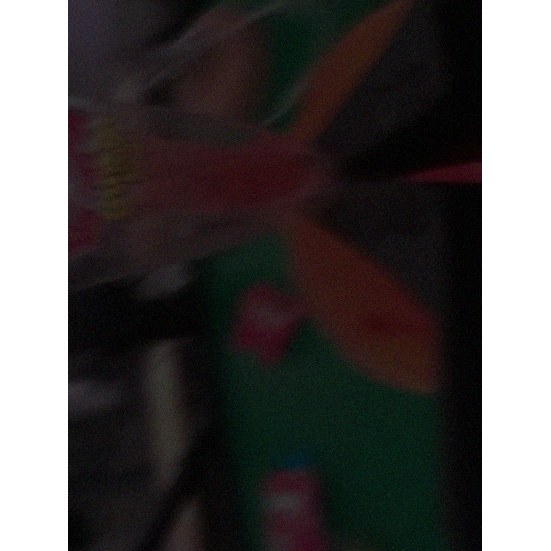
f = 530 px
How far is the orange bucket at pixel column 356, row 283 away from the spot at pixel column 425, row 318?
1.6 inches
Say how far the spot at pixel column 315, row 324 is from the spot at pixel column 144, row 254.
15.7 inches
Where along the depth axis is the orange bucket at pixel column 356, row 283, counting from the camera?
12.0 inches
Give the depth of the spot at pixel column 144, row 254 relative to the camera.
3.8 inches
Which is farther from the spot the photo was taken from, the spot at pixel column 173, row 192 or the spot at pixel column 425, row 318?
the spot at pixel column 425, row 318
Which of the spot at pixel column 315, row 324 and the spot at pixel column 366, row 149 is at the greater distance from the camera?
the spot at pixel column 315, row 324
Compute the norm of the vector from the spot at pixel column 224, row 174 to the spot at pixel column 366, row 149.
1.1 inches
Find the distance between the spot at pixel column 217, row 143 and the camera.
3.7 inches
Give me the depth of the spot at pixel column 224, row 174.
3.7 inches
